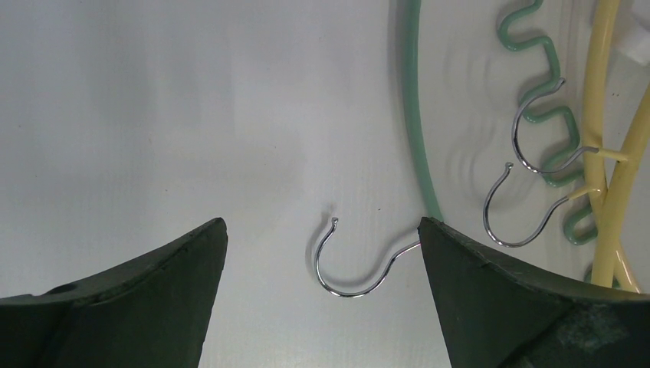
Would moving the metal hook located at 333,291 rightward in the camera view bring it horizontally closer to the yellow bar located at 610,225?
yes
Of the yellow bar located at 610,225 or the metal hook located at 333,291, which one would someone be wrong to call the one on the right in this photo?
the metal hook
